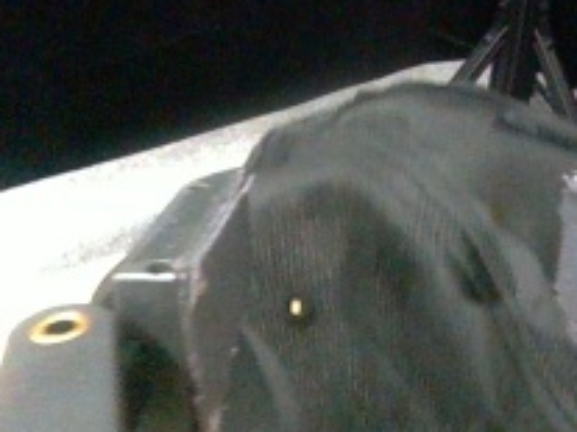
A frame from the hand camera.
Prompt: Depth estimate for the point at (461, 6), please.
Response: It's about 138.9 centimeters away.

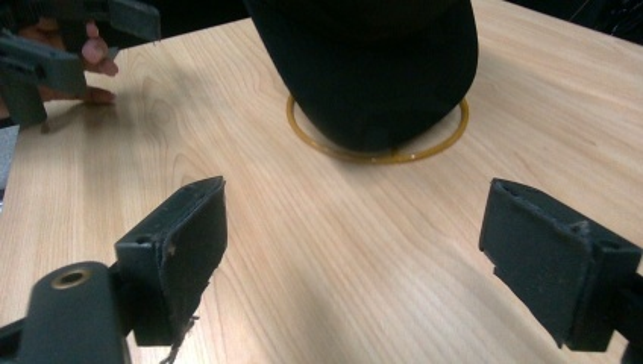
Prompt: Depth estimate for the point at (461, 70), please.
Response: It's about 25.8 centimeters away.

